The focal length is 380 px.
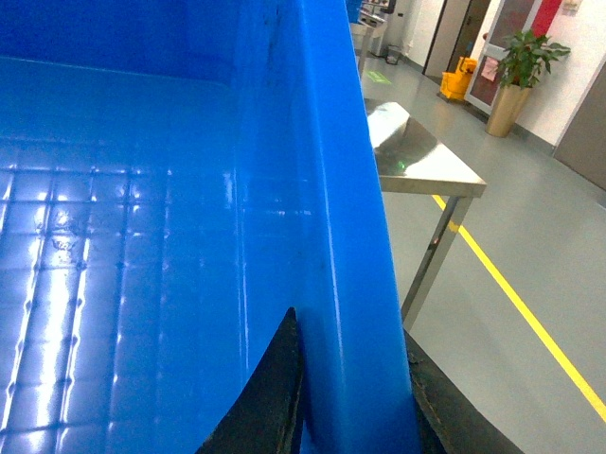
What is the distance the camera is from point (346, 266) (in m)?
0.078

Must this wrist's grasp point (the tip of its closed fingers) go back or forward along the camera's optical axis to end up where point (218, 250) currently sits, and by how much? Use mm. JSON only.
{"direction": "forward", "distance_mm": 136}

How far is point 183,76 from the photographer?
276 mm

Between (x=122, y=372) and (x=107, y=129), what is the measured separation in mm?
158

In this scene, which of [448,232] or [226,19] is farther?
[448,232]

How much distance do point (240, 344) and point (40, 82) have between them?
0.222 m

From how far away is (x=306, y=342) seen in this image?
8.4cm

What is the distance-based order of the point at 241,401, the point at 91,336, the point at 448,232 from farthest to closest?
the point at 448,232
the point at 91,336
the point at 241,401

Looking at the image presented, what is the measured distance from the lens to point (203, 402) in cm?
20.0

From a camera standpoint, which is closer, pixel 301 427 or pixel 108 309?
pixel 301 427

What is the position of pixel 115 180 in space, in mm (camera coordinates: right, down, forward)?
(-126, -37, 242)

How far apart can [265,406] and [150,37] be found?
0.264 meters

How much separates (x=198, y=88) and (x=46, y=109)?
0.326ft

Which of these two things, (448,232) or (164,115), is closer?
(164,115)

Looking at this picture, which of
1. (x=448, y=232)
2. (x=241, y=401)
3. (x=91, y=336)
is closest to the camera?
(x=241, y=401)

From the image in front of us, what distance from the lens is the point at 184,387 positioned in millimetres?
202

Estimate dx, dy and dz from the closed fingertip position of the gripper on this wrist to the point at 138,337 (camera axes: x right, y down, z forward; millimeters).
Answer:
(-104, 32, 107)

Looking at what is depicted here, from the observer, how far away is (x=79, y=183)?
9.34 inches

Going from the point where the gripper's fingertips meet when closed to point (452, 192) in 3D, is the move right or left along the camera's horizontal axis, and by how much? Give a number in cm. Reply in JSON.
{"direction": "right", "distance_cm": 31.4}

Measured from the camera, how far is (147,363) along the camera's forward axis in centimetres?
20.4

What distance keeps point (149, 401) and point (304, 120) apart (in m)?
0.171

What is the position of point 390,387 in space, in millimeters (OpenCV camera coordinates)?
(15, 28, 70)

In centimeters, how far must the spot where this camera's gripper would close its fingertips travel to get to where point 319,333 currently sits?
2.5

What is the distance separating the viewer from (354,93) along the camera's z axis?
98mm

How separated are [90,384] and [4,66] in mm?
218

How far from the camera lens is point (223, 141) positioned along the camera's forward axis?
268 mm

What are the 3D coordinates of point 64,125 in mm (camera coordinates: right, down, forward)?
(-162, -74, 248)
